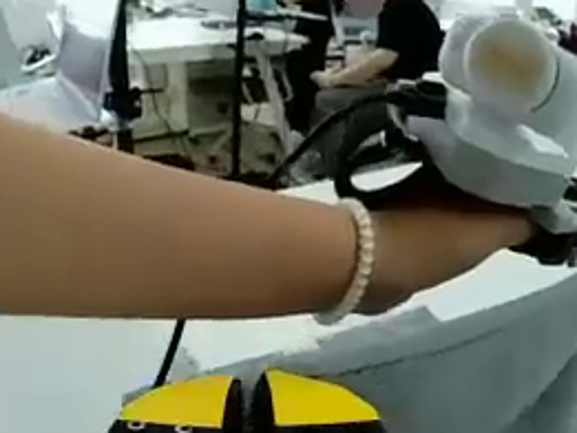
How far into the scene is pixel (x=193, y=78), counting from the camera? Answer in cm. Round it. ~289cm
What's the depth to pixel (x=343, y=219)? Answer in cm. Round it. ~18cm
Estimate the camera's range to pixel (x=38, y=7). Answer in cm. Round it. ~392cm
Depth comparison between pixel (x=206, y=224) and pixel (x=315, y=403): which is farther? pixel (x=206, y=224)
